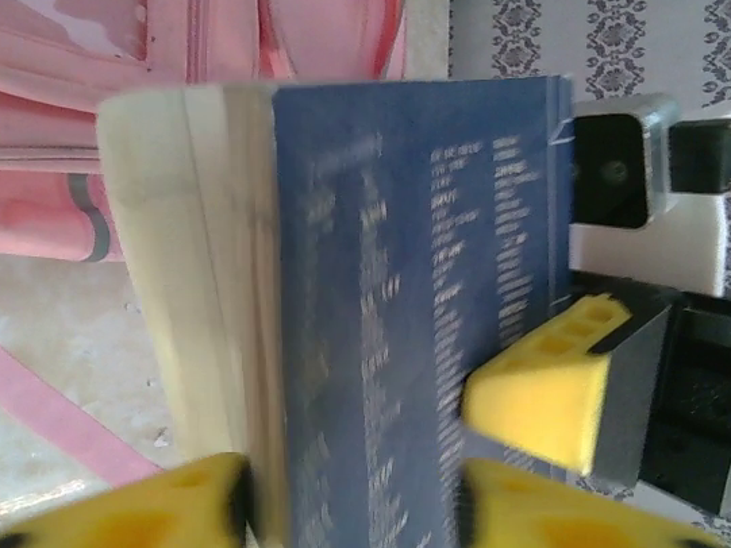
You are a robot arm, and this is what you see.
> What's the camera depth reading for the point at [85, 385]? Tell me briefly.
Roughly 32.0 cm from the viewpoint.
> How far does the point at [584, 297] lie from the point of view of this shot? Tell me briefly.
About 17.8 cm from the camera.
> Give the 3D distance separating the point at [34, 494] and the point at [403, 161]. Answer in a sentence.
I'd say 30.8 cm.
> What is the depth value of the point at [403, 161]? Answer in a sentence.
The camera is 11.3 cm from the point at [403, 161].
